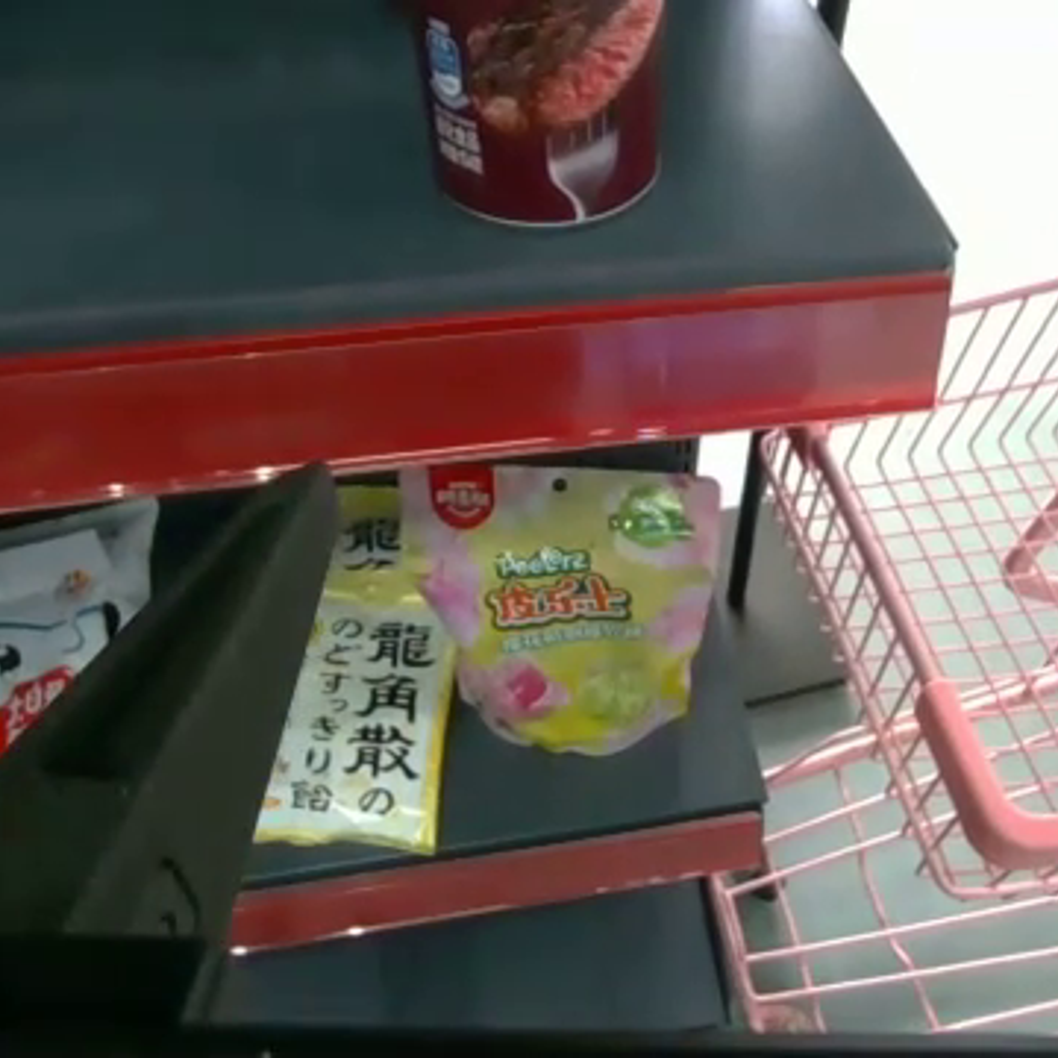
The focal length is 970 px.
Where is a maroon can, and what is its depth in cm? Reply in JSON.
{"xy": [536, 63], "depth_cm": 24.1}
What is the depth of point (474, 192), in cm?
27.4
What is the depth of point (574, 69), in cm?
24.5
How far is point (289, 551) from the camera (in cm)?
10.8
